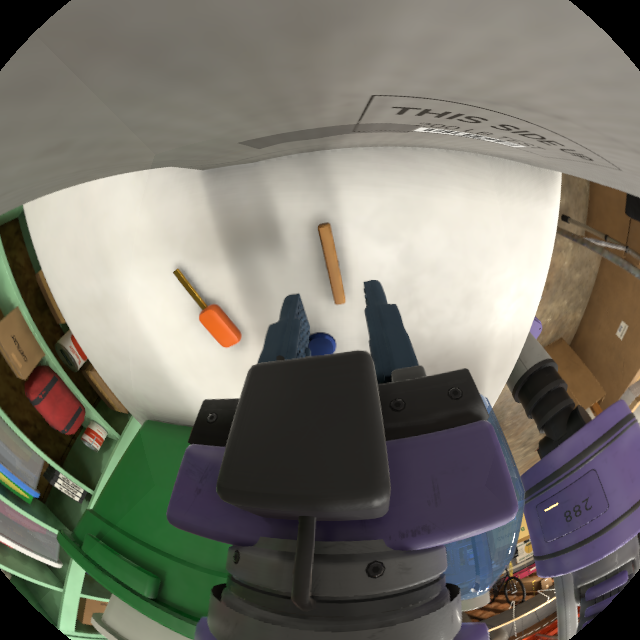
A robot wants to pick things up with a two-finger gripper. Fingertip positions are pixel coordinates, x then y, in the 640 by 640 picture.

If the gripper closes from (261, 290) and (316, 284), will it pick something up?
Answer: No

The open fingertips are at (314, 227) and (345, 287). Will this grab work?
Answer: No

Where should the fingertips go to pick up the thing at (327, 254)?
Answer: [[314, 266], [351, 259]]

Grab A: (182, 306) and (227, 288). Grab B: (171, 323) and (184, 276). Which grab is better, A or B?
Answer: A

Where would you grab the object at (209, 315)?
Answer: [[191, 321], [230, 294]]

